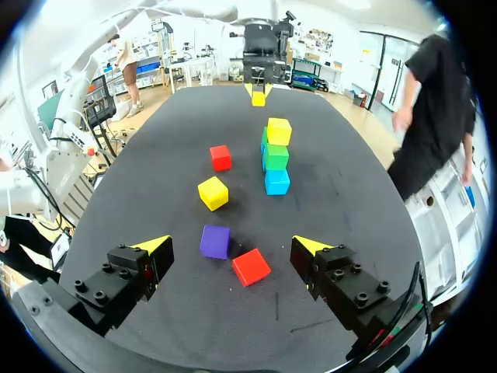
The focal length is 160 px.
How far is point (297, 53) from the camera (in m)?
3.088
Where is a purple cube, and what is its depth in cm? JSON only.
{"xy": [215, 242], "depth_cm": 16.8}
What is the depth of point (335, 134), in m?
0.391
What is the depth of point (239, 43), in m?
2.878
